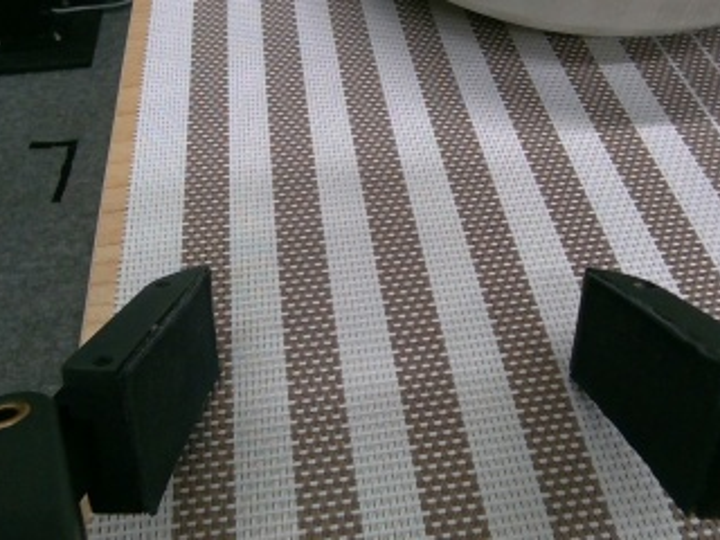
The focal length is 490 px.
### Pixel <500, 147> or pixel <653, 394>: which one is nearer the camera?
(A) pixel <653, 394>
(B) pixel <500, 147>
(A) pixel <653, 394>

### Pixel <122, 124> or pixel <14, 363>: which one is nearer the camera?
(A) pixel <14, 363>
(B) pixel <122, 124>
(B) pixel <122, 124>

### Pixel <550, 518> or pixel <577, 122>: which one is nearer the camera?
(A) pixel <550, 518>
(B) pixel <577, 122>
(A) pixel <550, 518>

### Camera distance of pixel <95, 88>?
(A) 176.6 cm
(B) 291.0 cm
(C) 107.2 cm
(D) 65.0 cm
(C) 107.2 cm

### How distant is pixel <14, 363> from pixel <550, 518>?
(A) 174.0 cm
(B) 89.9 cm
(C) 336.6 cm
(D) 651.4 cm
(B) 89.9 cm

